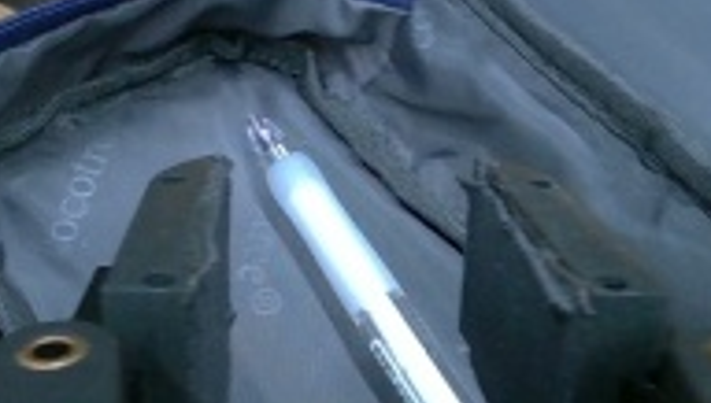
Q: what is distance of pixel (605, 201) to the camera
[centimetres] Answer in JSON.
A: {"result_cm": 16.1}
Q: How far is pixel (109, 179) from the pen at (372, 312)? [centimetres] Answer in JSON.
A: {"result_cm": 6.4}
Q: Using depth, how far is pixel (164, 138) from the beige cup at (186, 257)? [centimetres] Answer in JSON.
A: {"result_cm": null}
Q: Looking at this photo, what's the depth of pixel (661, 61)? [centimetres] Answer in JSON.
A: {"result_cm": 18.0}
